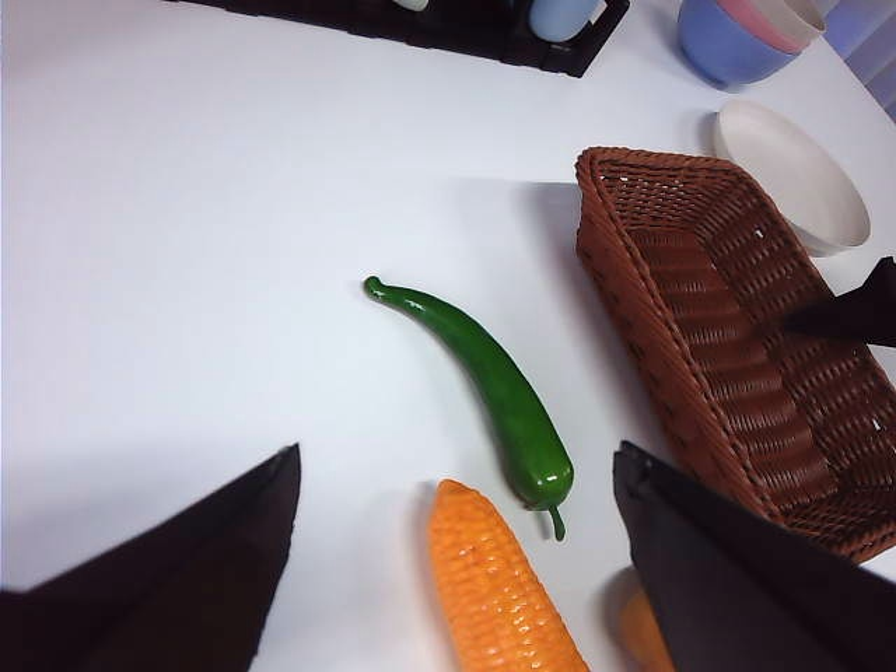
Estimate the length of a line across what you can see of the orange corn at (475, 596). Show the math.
True span ~ 4.0 cm
Edges: (445, 613), (529, 568)
Span in the image = sqrt((529 - 445)**2 + (613 - 568)**2) = 95 px
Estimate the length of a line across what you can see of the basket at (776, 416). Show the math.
True span ~ 29.4 cm
Edges: (608, 148), (871, 556)
Span in the image = sqrt((871 - 608)**2 + (556 - 148)**2) = 485 px
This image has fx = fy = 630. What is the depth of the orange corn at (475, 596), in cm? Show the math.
Depth = focal length * true span / span in the image = 630 * 4.0 / 95 = 26.5 cm
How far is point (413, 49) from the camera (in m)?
0.53
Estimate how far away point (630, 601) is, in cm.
32.5
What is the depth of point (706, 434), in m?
0.35
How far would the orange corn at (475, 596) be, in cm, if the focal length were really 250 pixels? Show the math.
Depth = focal length * true span / span in the image = 250 * 4.0 / 95 = 10.5 cm
